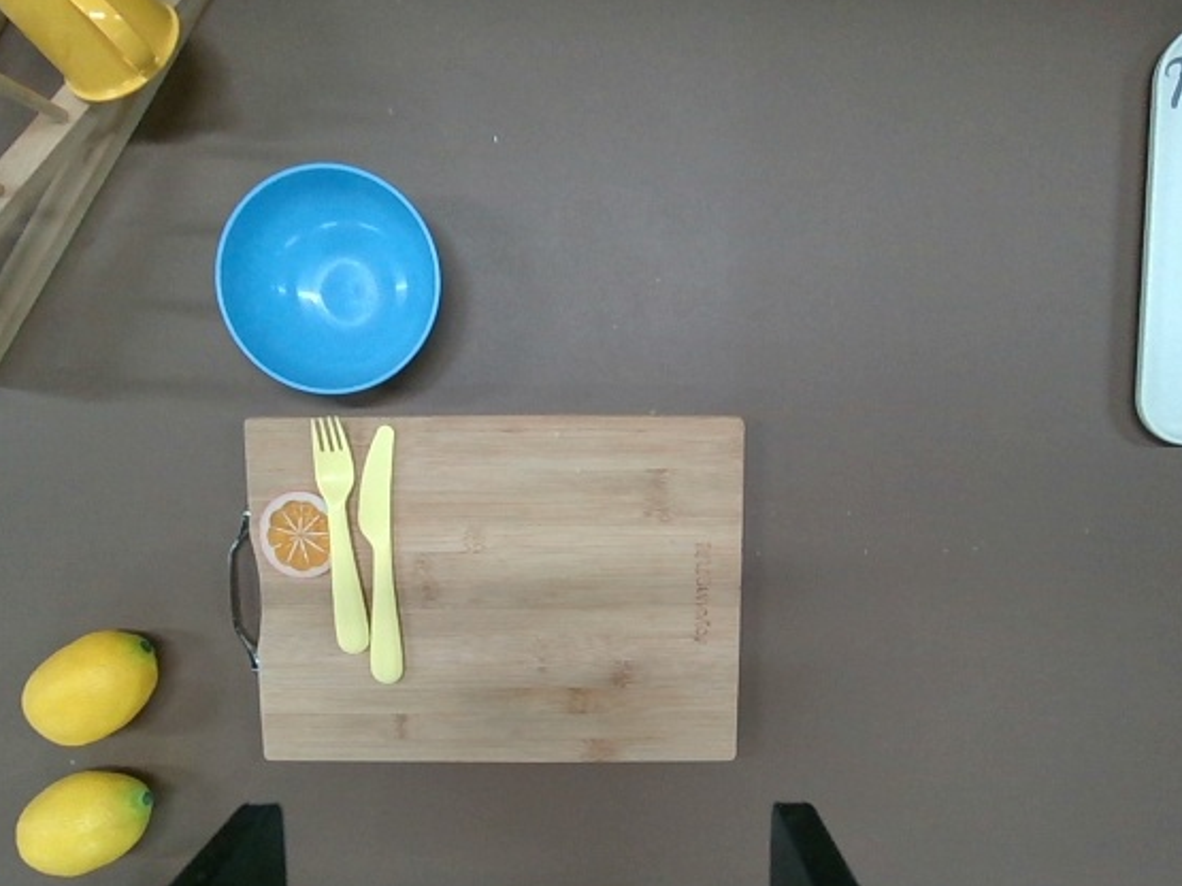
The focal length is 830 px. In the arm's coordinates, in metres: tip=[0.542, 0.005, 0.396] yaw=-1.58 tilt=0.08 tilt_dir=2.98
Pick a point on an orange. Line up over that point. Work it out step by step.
Orange: pixel (292, 527)
Where the gripper would land: (573, 507)
Gap right in the picture ≈ -0.188 m
Gap up in the picture ≈ -0.010 m
Picture right, in the arm's axes = (cos(yaw), sin(yaw)) = (cos(-1.58), sin(-1.58)) = (-0.009, -1.000)
Picture up, in the arm's axes = (-sin(yaw), cos(yaw)) = (1.000, -0.009)
Move = gap right × picture right + gap up × picture up = -0.188 × (-0.009, -1.000) + (-0.010) × (1.000, -0.009) = (-0.008, 0.188) m
Goal = tip + move = (0.542, 0.005) + (-0.008, 0.188) = (0.534, 0.193) m
Length of the move = √((-0.008)² + 0.188²) = 0.188 m
Lined up before moving (within 0.02 m)? 0.188 ≥ 0.02, so no
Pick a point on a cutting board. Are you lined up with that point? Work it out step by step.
Cutting board: pixel (567, 548)
Where the gripper would land: (573, 507)
Gap right in the picture ≈ -0.005 m
Gap up in the picture ≈ -0.027 m
Picture right, in the arm's axes = (cos(yaw), sin(yaw)) = (cos(-1.58), sin(-1.58)) = (-0.009, -1.000)
Picture up, in the arm's axes = (-sin(yaw), cos(yaw)) = (1.000, -0.009)
Move = gap right × picture right + gap up × picture up = -0.005 × (-0.009, -1.000) + (-0.027) × (1.000, -0.009) = (-0.027, 0.005) m
Goal = tip + move = (0.542, 0.005) + (-0.027, 0.005) = (0.515, 0.010) m
Length of the move = √((-0.027)² + 0.005²) = 0.027 m
Lined up (within 0.02 m)? 0.027 ≥ 0.02, so no
